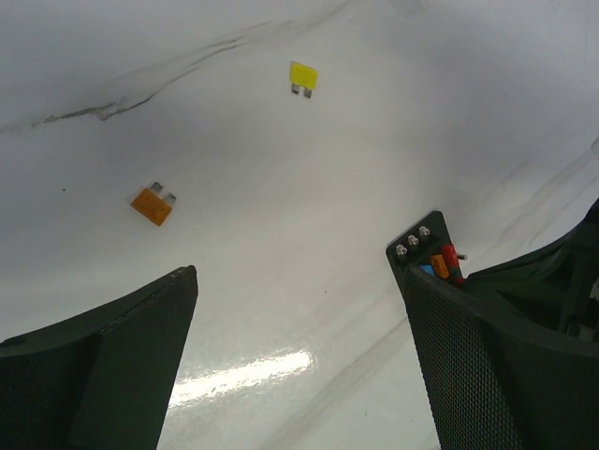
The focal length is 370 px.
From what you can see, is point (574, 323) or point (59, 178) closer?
point (59, 178)

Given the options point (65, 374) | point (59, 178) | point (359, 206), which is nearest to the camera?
point (65, 374)

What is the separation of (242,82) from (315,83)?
55mm

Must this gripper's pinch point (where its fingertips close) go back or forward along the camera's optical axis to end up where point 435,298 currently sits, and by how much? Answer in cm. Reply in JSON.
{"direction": "back", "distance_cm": 4.0}

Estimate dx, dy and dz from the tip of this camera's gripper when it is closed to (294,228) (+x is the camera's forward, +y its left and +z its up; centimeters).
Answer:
(9.8, -0.3, 1.7)

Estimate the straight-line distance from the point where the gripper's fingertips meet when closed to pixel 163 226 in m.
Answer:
0.09

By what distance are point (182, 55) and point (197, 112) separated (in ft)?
0.10

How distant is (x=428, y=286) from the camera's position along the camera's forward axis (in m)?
0.12

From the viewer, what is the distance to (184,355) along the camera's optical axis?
21.2cm

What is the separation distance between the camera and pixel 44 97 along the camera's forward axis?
174 millimetres

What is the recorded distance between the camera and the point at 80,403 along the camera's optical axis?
79 mm

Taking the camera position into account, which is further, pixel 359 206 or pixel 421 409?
pixel 421 409

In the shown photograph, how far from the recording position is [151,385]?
0.11 metres

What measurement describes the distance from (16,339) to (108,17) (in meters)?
0.17

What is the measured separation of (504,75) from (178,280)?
15.19 inches

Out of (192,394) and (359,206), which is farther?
(359,206)

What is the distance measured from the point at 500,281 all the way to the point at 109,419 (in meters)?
0.26

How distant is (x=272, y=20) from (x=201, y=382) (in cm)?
23.0

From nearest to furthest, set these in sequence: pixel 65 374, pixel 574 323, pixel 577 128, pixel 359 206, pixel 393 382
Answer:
1. pixel 65 374
2. pixel 574 323
3. pixel 359 206
4. pixel 393 382
5. pixel 577 128

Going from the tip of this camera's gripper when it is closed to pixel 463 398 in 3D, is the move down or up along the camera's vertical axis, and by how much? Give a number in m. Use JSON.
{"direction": "down", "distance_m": 0.025}

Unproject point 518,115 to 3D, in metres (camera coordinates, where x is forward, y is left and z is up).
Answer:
(0.384, -0.231, 0.117)

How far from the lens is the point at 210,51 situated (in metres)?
0.21

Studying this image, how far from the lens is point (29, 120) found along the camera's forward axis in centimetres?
17.2

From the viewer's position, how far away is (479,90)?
347mm

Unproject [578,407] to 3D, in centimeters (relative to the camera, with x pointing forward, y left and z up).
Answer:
(5.3, -4.1, -2.7)

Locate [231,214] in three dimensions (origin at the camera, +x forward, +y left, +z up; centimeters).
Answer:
(22.4, 4.2, 0.8)

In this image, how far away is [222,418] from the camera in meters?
0.23
